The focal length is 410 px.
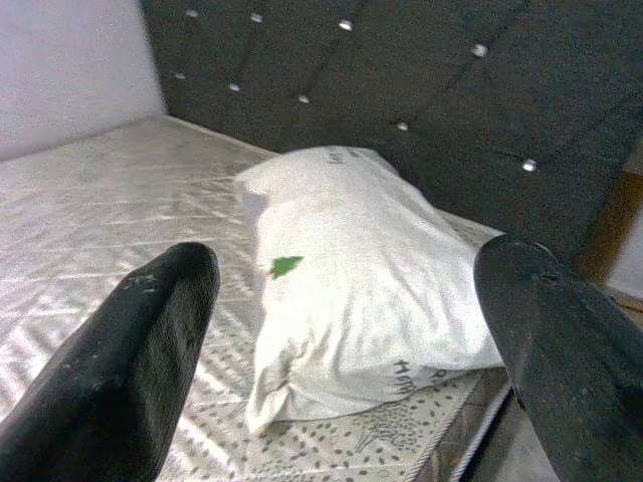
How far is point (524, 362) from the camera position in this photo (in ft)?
0.266

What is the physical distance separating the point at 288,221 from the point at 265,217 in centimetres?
6.0

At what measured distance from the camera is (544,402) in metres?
0.076

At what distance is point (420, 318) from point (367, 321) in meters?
0.063

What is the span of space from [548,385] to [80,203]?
3.465 feet

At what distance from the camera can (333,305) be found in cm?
48.4

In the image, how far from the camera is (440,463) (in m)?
0.481

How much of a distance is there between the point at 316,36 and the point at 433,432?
81.6cm

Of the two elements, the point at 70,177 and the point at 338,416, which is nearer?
the point at 338,416

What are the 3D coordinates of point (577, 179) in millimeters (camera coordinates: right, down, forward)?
(440, -110, 709)

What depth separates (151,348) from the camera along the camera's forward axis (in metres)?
0.066

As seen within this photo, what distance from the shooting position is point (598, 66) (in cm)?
61.9

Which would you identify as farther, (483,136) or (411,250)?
(483,136)

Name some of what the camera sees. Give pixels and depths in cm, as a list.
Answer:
- small green scrap [286, 265]: 54.5 cm

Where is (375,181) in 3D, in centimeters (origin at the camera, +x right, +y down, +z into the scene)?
(8.3, -10.1, 67.5)

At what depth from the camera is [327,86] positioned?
949mm

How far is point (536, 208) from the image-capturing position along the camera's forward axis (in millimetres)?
776

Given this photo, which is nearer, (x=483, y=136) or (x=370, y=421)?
(x=370, y=421)
